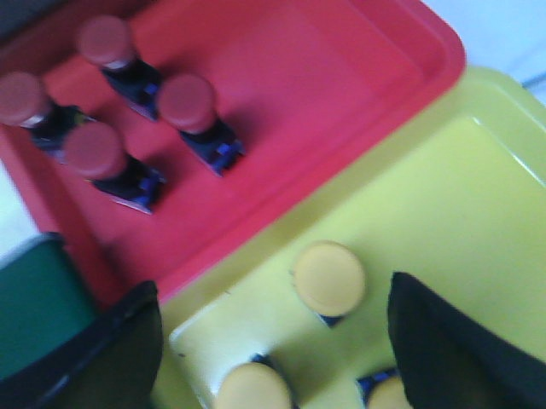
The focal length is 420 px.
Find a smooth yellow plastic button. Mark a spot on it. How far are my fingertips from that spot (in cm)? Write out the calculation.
Where the fingertips would meet: at (281, 309), depth ≈ 11.7 cm
Smooth yellow plastic button: at (328, 273), depth ≈ 22.1 cm
Ahead = object depth − fingertip depth = 22.1 − 11.7 = 10.4 cm
Right of the fingertips ≈ 2.8 cm
Down from the fingertips ≈ 0.9 cm
Distance = √(ahead² + right² + down²) = √(10.4² + 2.8² + 0.9²) = 10.8 cm
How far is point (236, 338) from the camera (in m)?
0.289
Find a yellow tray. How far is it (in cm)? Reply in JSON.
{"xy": [442, 204], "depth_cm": 30.5}
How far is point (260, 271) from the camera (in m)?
0.303
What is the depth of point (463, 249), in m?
0.293
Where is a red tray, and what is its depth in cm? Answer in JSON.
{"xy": [316, 81], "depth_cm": 34.8}
